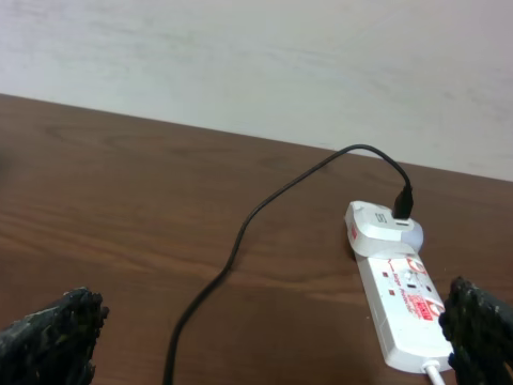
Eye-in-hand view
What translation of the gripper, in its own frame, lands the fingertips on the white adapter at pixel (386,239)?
4.6in right, 4.4in down, 8.5in forward
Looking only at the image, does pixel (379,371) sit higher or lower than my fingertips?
lower
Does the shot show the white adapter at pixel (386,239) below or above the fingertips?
above
